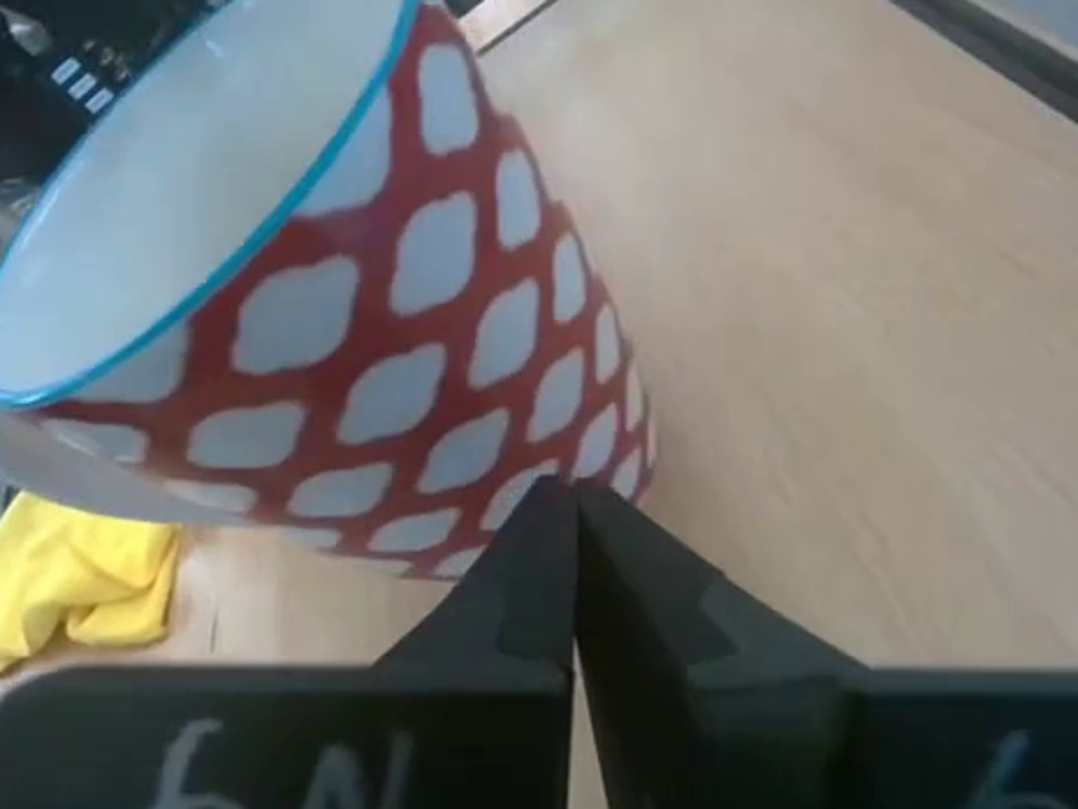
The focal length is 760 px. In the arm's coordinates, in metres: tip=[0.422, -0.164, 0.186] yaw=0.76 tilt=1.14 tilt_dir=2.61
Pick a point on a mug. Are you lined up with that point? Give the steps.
Mug: at (181, 323)
Where the gripper would land if it went straight down: (680, 634)
Gap right in the image ≈ -0.019 m
Gap up in the image ≈ 0.003 m
Image right, in the arm's axes = (cos(yaw), sin(yaw)) = (cos(0.76), sin(0.76)) = (0.725, 0.689)
Image up, in the arm's axes = (-sin(yaw), cos(yaw)) = (-0.689, 0.725)
Move = gap right × image right + gap up × image up = -0.019 × (0.725, 0.689) + 0.003 × (-0.689, 0.725) = (-0.016, -0.011) m
Goal = tip + move = (0.422, -0.164) + (-0.016, -0.011) = (0.406, -0.175) m
Distance to move = √((-0.016)² + (-0.011)²) = 0.019 m
Lined up (within 0.02 m)? 0.019 < 0.02, so yes
